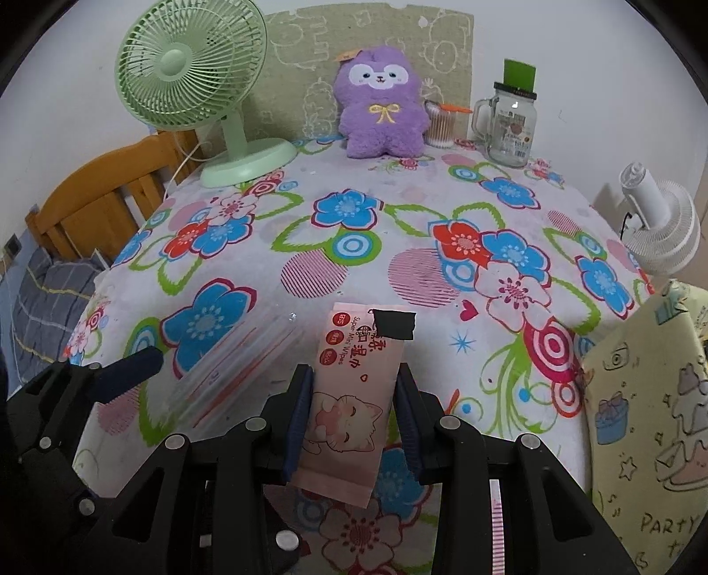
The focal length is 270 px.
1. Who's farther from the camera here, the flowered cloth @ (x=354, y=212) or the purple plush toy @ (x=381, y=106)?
purple plush toy
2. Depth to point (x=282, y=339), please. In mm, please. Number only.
178
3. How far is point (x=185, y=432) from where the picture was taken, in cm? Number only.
13.6
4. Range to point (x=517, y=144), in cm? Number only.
31.5
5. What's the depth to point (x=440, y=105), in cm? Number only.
33.6
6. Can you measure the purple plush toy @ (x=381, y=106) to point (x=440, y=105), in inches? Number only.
4.3
